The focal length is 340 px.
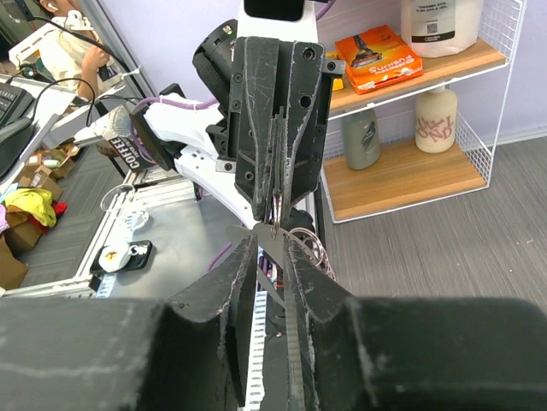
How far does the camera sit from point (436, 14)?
18.68 inches

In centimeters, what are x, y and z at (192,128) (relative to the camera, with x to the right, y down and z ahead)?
(-11.0, -10.3, 44.9)

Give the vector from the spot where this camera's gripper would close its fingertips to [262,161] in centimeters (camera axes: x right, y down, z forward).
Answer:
(-0.4, -4.2, 3.6)

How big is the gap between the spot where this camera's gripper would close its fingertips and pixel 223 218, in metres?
0.65

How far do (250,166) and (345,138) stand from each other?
0.51m

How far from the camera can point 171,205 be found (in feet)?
2.87

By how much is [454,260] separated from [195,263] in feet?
1.63

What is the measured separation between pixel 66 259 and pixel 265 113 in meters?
2.33

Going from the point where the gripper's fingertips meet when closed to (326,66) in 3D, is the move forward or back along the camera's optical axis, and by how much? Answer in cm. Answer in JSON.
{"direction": "forward", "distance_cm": 8.0}

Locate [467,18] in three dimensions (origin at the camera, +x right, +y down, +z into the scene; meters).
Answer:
(0.276, -0.268, 0.476)

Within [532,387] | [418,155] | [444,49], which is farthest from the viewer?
[418,155]

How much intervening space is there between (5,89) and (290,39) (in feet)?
1.82

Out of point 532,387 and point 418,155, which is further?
point 418,155

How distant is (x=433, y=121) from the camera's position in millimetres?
657

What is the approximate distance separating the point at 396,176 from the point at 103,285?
685 millimetres

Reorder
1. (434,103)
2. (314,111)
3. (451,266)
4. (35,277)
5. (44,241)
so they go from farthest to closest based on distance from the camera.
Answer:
(44,241), (35,277), (434,103), (451,266), (314,111)

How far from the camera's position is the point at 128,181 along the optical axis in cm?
101.9

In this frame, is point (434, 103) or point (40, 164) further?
point (40, 164)

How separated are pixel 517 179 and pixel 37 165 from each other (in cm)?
318.3

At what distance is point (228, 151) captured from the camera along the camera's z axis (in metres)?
0.26

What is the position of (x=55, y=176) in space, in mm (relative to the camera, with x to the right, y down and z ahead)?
(-1855, -240, 2810)

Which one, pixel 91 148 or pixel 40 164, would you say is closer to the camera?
pixel 40 164

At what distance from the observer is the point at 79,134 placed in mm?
1258

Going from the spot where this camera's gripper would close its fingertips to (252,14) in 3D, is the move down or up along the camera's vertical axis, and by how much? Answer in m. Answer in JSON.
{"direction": "up", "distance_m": 0.149}

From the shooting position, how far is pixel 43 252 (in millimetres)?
2218

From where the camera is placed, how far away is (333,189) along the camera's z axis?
0.73m

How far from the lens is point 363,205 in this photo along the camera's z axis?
0.68 metres
